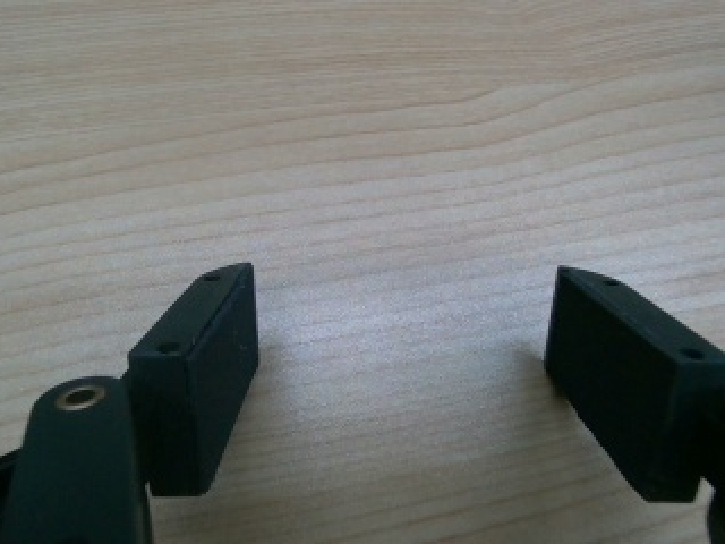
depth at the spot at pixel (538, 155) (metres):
0.139
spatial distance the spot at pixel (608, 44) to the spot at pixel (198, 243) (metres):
0.146
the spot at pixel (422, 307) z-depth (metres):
0.115
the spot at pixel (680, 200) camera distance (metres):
0.132
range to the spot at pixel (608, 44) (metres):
0.163
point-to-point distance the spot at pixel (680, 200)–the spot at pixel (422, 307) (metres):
0.078
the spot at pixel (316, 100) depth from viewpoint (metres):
0.148
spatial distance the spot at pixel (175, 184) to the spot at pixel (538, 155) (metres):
0.101
